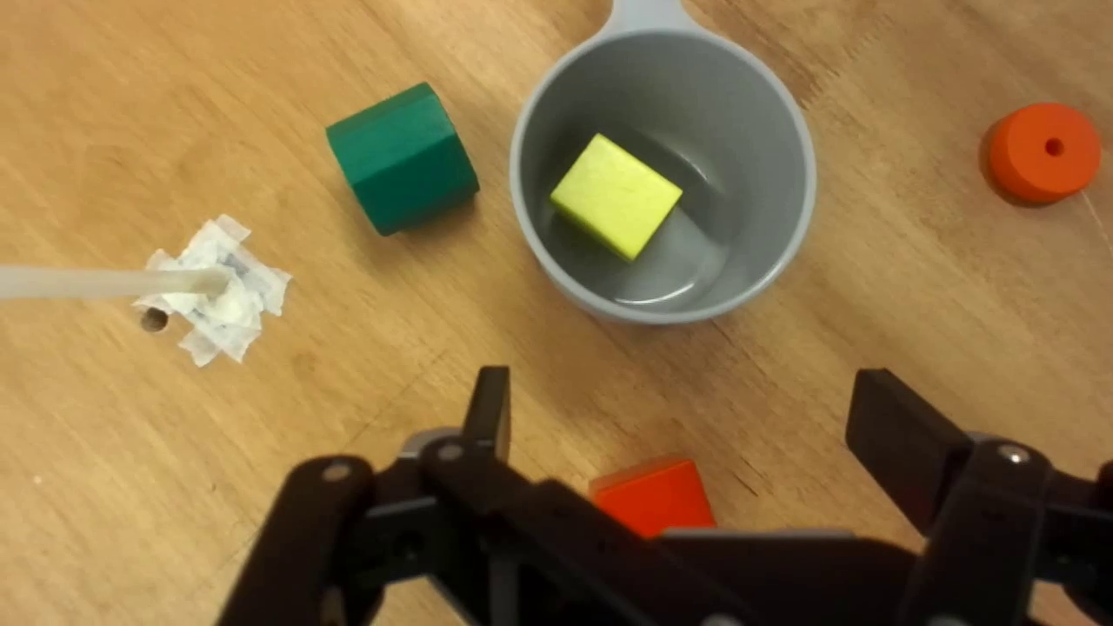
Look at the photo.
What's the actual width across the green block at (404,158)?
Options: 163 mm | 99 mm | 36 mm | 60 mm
36 mm
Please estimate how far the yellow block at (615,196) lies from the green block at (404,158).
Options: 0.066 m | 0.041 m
0.066 m
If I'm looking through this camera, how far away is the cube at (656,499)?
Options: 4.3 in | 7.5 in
7.5 in
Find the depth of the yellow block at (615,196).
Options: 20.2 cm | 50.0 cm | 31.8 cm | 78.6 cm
20.2 cm
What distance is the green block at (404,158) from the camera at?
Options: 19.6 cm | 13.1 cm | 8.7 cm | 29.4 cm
19.6 cm
